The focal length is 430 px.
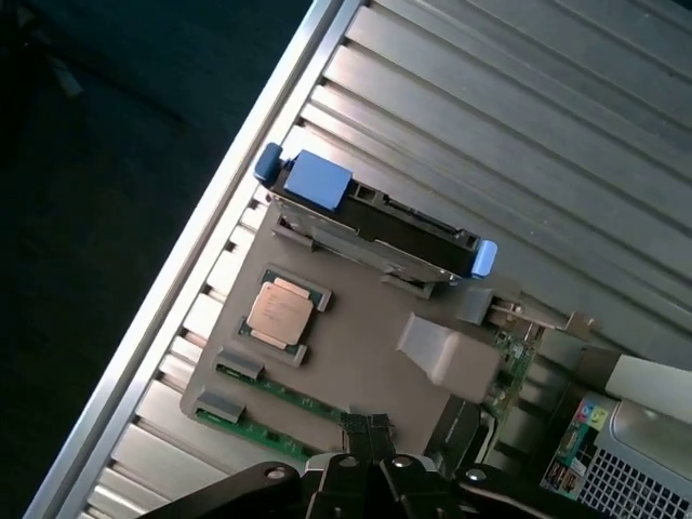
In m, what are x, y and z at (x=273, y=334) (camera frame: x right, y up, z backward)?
(-0.055, -0.054, -0.328)

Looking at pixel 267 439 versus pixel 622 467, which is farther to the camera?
pixel 267 439

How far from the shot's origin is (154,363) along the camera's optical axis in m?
0.345

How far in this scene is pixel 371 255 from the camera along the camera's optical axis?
0.254 meters

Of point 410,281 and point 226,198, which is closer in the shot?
point 410,281

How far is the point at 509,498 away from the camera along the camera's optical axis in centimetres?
9.0

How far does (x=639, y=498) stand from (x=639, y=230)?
8.69 inches

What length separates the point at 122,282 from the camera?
3.889 ft

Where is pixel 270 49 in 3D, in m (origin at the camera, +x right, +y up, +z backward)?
(-0.217, 0.630, -1.237)

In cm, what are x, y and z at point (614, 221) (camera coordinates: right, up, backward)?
(23.4, 3.8, -36.7)

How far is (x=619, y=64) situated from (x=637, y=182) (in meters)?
0.106

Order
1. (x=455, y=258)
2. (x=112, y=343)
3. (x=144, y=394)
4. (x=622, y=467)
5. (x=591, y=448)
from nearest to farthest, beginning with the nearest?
(x=455, y=258) < (x=622, y=467) < (x=591, y=448) < (x=144, y=394) < (x=112, y=343)

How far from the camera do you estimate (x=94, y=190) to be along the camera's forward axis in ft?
3.938

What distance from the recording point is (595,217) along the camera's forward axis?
366mm

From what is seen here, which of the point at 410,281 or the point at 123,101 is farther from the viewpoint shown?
the point at 123,101

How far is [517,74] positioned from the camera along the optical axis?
368 mm

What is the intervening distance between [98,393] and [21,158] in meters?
1.198

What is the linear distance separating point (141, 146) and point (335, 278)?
3.596 feet

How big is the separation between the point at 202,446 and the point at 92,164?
1.138 meters

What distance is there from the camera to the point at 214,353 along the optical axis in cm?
34.0

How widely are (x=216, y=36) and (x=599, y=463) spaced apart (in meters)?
1.361

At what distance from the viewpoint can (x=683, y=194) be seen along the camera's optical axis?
1.213 feet

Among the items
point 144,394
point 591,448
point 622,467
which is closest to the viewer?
point 622,467
